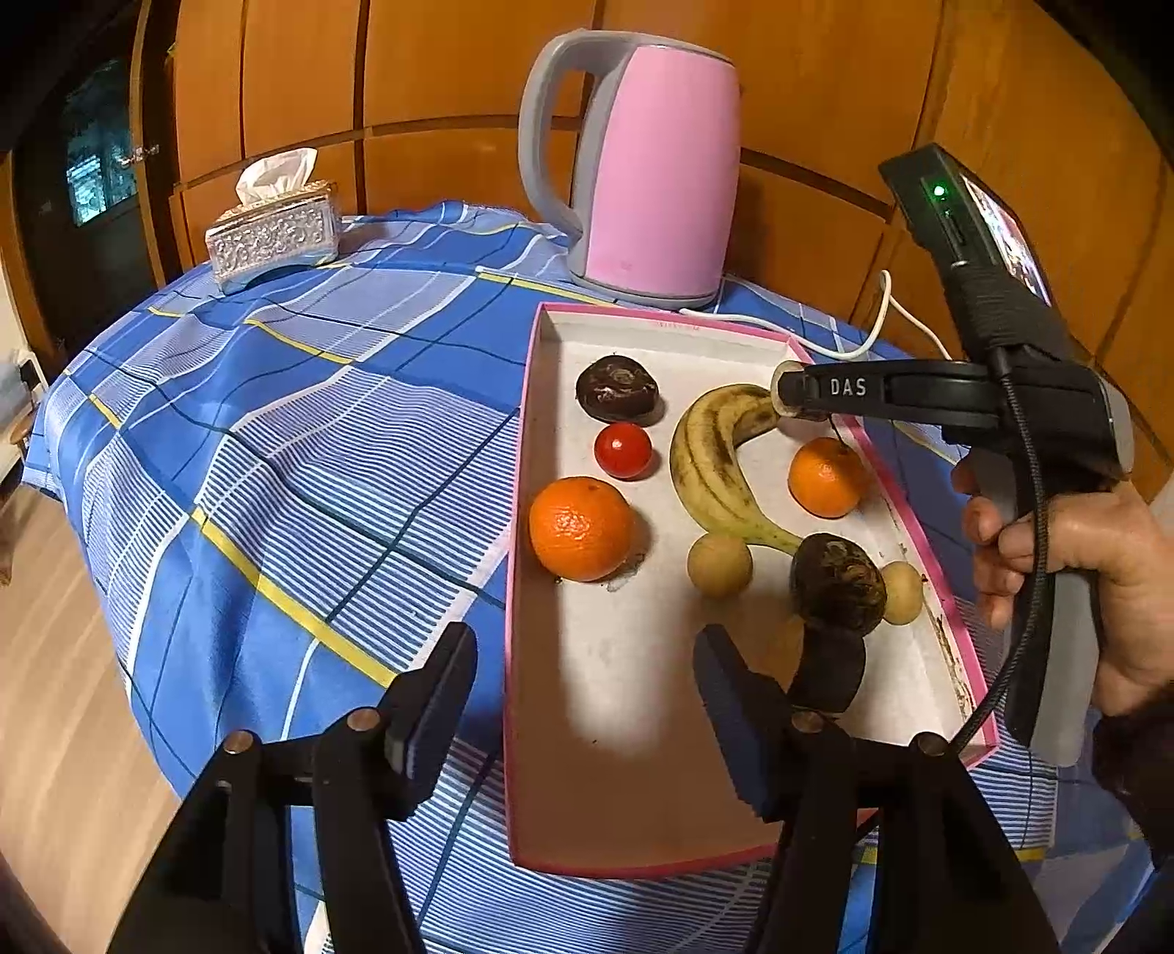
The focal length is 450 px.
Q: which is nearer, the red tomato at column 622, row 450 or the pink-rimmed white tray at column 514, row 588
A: the pink-rimmed white tray
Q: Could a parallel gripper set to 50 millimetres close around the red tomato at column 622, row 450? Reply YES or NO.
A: YES
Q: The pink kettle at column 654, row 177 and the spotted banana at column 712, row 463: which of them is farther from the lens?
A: the pink kettle
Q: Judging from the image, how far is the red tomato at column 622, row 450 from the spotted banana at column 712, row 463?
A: 40 millimetres
